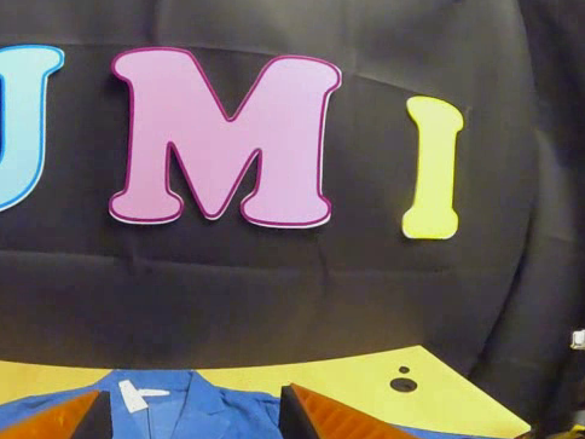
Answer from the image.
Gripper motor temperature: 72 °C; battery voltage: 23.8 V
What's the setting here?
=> Cut-out letters are laid out on a wrinkled black cloth, with a yellow surface and blue fabric near the gripper.
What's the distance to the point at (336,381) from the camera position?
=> 70.8 cm.
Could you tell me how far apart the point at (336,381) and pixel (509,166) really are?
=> 67.5 cm.
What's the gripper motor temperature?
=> The gripper motor temperature is 72 °C.
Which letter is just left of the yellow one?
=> The pink M
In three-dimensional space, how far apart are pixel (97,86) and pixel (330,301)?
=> 60.9 cm.
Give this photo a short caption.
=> Colourful letters on black cloth
